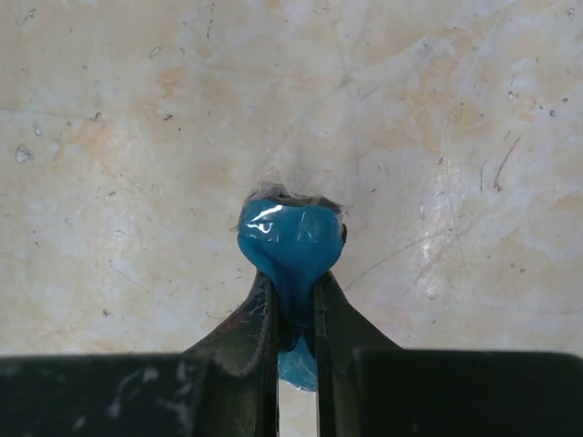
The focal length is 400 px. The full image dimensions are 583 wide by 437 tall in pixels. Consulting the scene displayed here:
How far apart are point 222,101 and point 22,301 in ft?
0.51

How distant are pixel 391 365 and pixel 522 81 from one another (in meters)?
0.19

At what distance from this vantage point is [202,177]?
0.654 ft

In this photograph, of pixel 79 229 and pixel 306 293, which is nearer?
pixel 306 293

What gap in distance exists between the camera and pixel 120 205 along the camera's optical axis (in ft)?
0.68

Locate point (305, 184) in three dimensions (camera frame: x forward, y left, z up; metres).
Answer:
(0.195, -0.007, 0.017)

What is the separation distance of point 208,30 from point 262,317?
0.477 ft

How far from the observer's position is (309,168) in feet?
0.63

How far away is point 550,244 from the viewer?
0.19 m

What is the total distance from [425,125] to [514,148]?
0.142 feet

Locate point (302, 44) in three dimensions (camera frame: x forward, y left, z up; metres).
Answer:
(0.183, -0.005, 0.079)

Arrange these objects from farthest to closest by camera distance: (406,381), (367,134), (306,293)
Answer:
(367,134) → (306,293) → (406,381)

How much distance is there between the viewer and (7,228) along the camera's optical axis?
0.21 metres

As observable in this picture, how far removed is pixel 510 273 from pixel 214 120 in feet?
0.54

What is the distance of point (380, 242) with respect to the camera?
19.6 cm

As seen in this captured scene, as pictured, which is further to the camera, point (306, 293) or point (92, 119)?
point (92, 119)

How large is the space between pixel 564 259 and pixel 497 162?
60 millimetres

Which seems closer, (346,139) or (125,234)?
(346,139)

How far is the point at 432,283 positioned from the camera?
19.7cm

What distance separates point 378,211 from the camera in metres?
0.19

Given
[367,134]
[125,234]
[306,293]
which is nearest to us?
[306,293]

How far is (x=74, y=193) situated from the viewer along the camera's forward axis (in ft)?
0.68

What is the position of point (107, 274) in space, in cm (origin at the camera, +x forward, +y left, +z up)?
(21.4, 9.6, -3.0)
